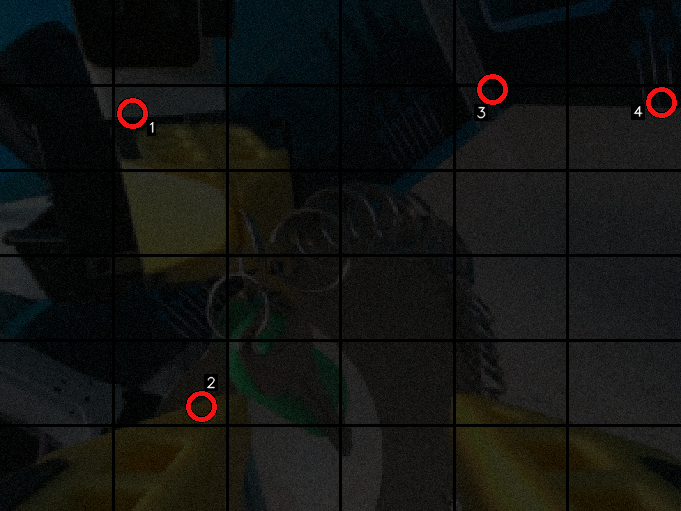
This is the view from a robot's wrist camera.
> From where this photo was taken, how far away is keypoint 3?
82.3 centimeters.
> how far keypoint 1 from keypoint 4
66.1 centimeters.
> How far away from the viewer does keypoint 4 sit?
55.4 centimeters.
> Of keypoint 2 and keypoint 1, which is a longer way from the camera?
Keypoint 1.
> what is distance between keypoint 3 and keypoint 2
88.8 centimeters.
